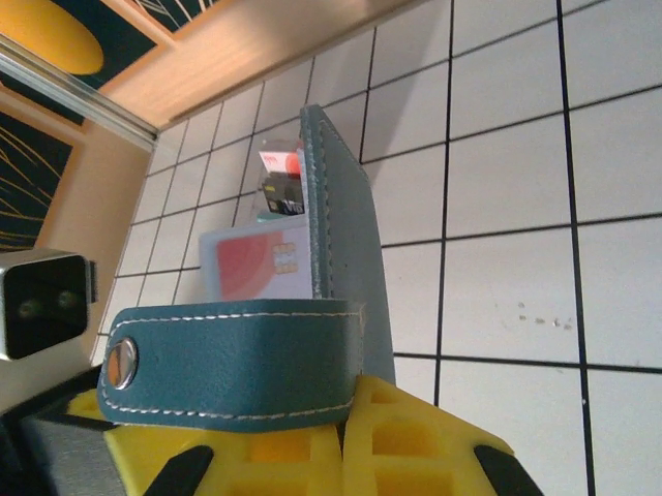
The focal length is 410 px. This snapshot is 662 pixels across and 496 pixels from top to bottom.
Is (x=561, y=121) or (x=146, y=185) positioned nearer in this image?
(x=561, y=121)

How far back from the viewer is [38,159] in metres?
0.72

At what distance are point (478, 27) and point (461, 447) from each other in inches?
17.77

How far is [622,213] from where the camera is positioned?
0.28m

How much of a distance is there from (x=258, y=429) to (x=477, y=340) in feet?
0.91

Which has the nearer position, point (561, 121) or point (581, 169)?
point (581, 169)

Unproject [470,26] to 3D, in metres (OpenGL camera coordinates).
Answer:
(0.143, 0.232, -0.416)

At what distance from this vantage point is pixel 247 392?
0.07m

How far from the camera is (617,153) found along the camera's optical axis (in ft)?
0.96

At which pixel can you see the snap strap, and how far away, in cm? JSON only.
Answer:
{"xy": [233, 355], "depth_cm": 6.7}

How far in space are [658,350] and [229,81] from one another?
2.234ft

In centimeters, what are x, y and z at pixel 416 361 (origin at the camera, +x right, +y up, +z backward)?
(7.0, -8.9, -33.4)

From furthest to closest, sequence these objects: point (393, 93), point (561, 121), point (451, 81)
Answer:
point (393, 93) → point (451, 81) → point (561, 121)

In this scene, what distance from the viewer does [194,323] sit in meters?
0.07

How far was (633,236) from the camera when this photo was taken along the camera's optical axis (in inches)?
10.65

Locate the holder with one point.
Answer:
(350, 238)

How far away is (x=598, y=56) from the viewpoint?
1.066 feet

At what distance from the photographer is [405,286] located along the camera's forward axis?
36.3cm

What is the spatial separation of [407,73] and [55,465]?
0.45 metres
